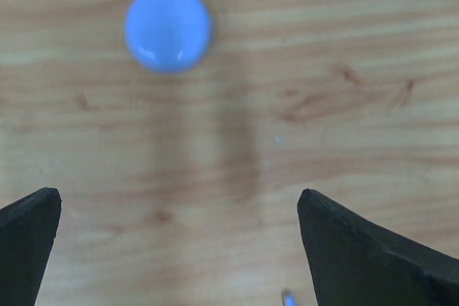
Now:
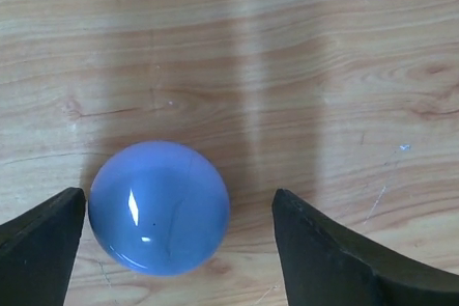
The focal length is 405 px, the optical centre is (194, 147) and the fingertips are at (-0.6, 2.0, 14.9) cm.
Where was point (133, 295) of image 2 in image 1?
[103, 236]
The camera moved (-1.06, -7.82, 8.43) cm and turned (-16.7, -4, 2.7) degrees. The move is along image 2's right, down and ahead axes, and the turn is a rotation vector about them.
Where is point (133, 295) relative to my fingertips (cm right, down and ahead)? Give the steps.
Match in image 1: (103, 236)
Lens distortion: small
Without the rotation = (103, 236) rotated by (16.7, 4, -2.7) degrees = (135, 120)
Parallax in y = 120 - 295 = -175 px
Pixels from centre = 120 - 147 = -27 px
Depth = (focal length * move down - pixels from centre * move ahead) / parallax = (405 * (-7.82) - (-27) * 8.43) / (-175) = (-3167.1 - (-227.61)) / (-175) = -2939.49 / (-175) = 16.8 cm
Right of the camera = (x - centre x) * depth / focal length = (133 - 194) * 16.8 / 405 = -2.5 cm
Down from the camera = (y - centre y) * depth / focal length = (295 - 147) * 16.8 / 405 = 6.1 cm
From the fingertips = (right, down, depth) - fingertips = (-2.5, 6.1, 16.8) - (-0.6, 2.0, 14.9) = (-1.9, 4.1, 1.9) cm
Is that point where the fingertips would close? no
